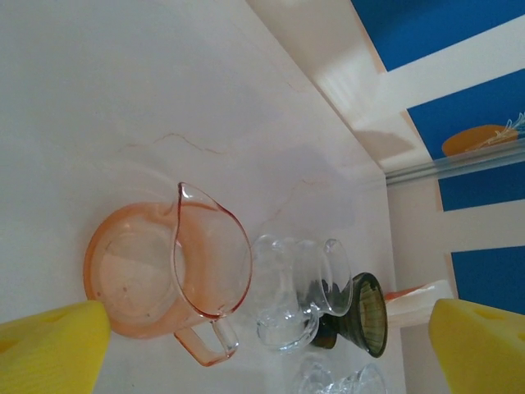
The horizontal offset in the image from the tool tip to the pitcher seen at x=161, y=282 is 0.09 meters left.
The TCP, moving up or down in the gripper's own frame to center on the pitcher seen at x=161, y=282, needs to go 0.11 meters down.
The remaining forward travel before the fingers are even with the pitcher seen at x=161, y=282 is 0.14 meters.
